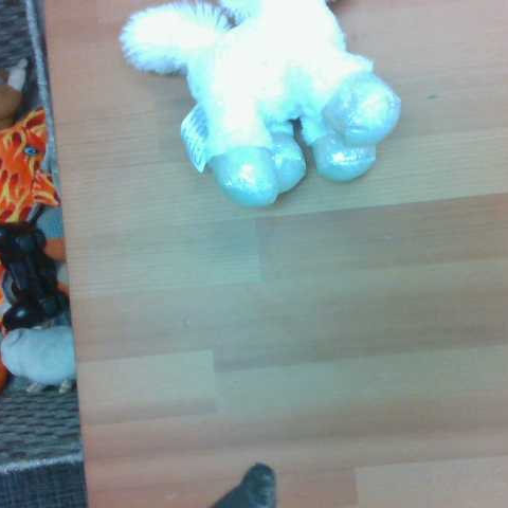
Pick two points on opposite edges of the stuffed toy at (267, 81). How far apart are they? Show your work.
Actual span ≈ 11.5 cm
Endpoints: (183, 135), (342, 34)
Span in pixels = √((342 − 183)² + (135 − 34)²) = 188 px
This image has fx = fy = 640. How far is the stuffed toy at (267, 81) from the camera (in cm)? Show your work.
Distance = focal length × actual span ÷ span in pixels = 640 × 11.5 ÷ 188 = 39.1 cm
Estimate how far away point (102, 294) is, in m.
0.432
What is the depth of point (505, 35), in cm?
43.2
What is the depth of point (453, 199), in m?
0.429
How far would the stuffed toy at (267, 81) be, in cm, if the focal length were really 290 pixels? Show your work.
Distance = focal length × actual span ÷ span in pixels = 290 × 11.5 ÷ 188 = 17.7 cm
